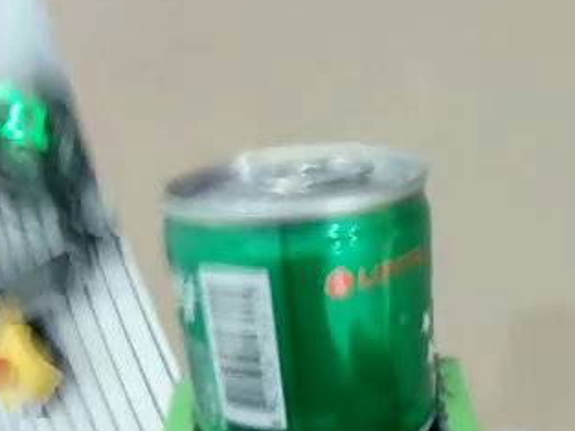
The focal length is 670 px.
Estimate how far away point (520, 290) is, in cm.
38.0
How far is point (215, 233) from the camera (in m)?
0.125
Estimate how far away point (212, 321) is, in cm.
13.0
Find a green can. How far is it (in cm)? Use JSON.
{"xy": [300, 257], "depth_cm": 12.2}
